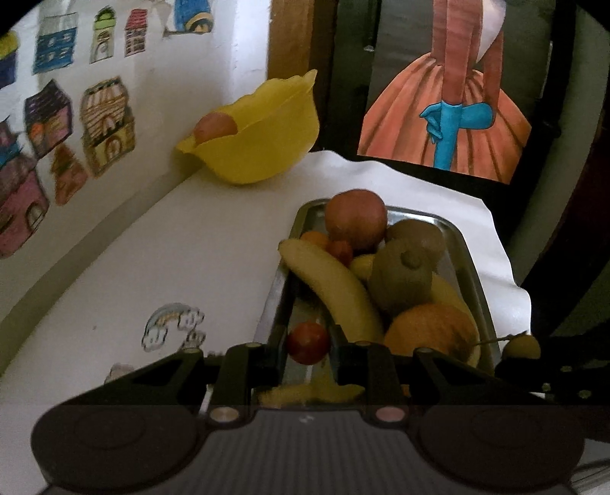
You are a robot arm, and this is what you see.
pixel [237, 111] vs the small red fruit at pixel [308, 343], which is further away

Pixel [237, 111].

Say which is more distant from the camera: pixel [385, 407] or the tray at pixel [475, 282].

The tray at pixel [475, 282].

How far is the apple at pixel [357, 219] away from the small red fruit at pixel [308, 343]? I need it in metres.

About 0.158 m.

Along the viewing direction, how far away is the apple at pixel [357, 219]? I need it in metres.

About 0.267 m.

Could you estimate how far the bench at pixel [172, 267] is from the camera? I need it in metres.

About 0.257 m.

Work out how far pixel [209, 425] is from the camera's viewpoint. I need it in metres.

About 0.052 m.

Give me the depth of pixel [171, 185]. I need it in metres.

About 0.371 m.

